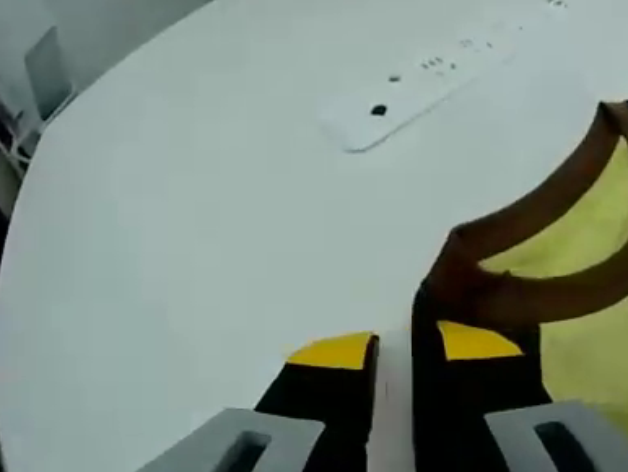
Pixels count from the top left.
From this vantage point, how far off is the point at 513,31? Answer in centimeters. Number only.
21.0

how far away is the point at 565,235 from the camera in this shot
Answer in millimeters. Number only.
121

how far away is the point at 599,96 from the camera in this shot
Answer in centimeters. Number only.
14.9

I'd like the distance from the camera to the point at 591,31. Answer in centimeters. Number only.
18.0

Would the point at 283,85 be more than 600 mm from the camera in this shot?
nope

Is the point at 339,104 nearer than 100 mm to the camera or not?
nope

